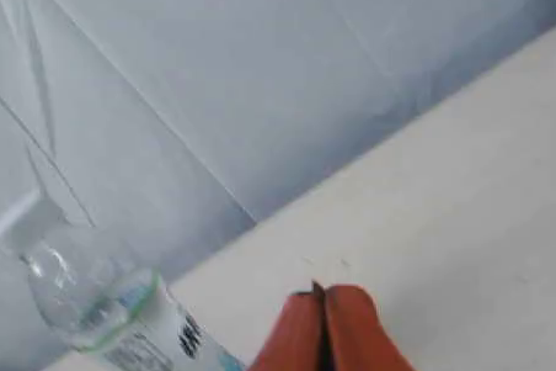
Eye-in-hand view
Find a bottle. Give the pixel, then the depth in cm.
column 127, row 332, 37.9 centimetres

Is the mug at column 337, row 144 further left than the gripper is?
not visible

